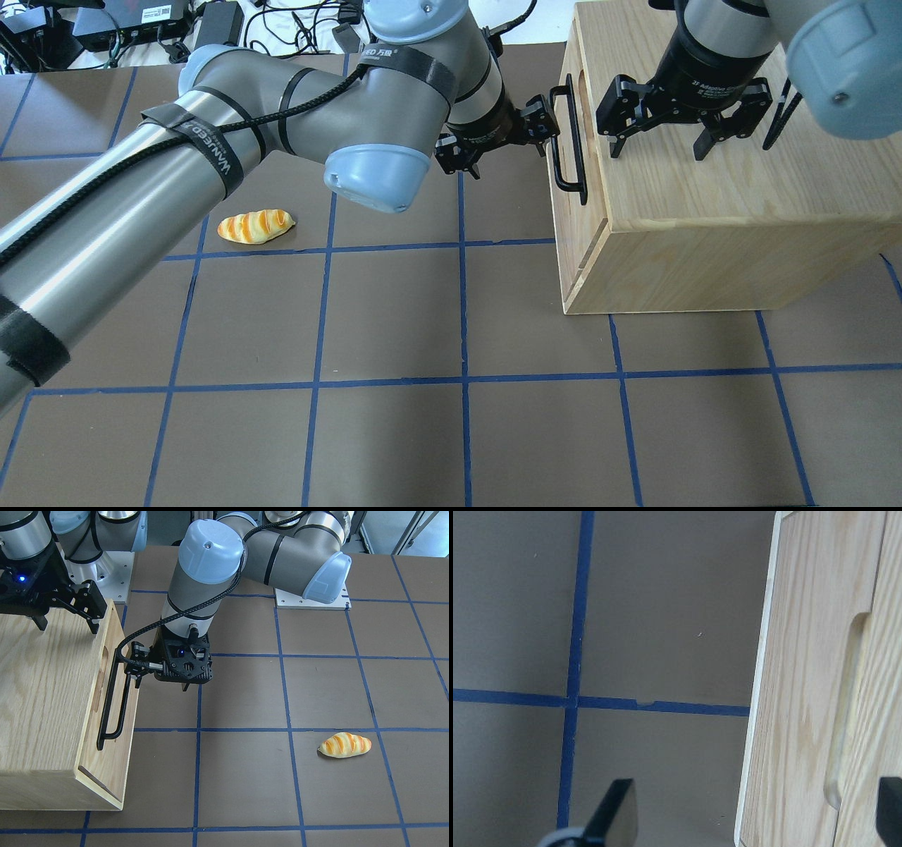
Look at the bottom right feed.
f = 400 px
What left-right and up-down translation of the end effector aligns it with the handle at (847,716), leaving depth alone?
59 mm to the right, 7 mm up

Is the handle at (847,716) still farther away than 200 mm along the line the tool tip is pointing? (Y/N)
N

